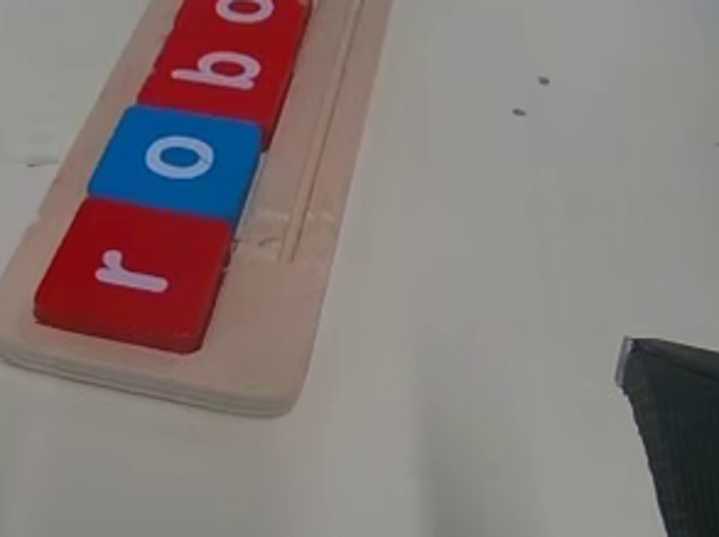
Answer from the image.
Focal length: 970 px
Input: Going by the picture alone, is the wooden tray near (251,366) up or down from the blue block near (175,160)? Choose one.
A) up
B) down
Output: B
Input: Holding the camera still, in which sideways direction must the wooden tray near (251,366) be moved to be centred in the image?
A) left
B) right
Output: B
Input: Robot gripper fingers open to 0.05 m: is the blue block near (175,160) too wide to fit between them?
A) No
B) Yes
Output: A
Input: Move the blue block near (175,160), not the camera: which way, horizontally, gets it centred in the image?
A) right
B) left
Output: A
